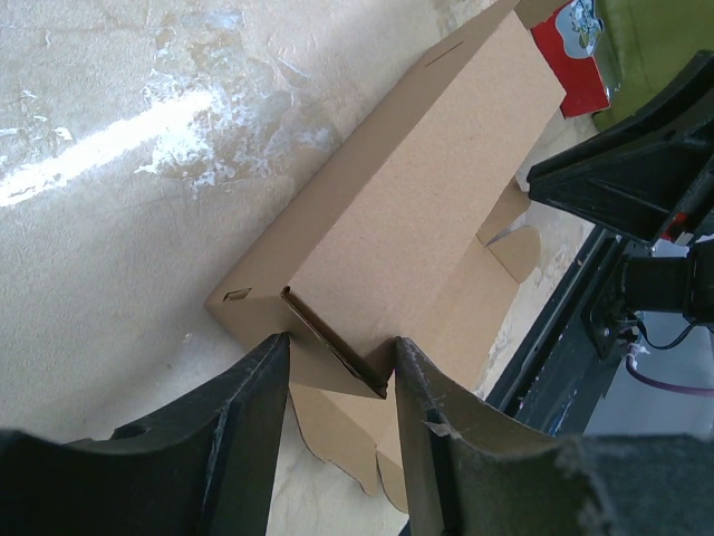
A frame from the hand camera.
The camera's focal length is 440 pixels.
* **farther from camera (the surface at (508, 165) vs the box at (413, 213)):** The surface at (508, 165).
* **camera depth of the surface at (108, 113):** 0.173 metres.
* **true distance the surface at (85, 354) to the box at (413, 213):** 0.139 metres.
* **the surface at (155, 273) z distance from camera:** 0.186 metres.
